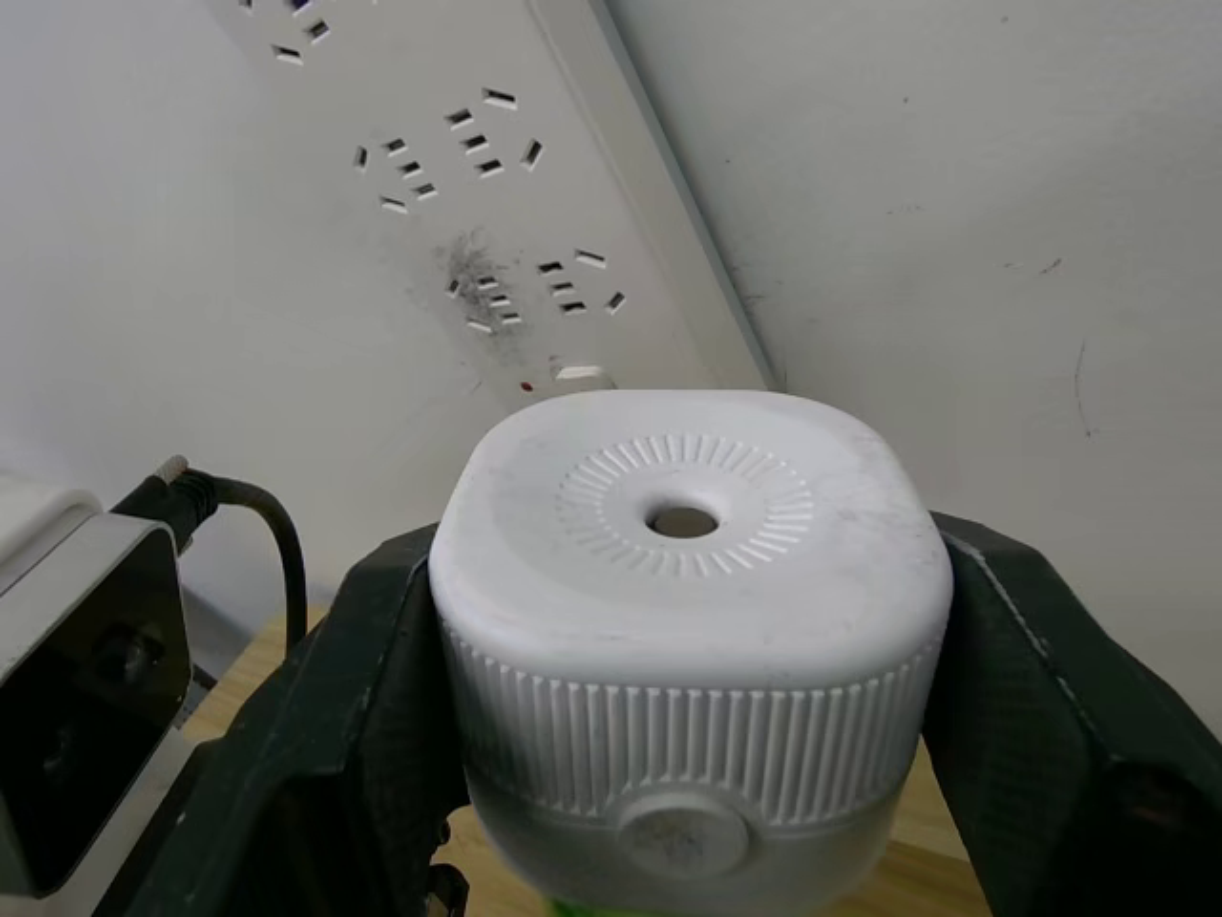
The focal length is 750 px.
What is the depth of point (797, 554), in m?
0.076
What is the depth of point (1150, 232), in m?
0.143
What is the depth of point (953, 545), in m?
0.082
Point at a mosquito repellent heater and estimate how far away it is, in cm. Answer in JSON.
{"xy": [694, 583], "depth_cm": 7.2}
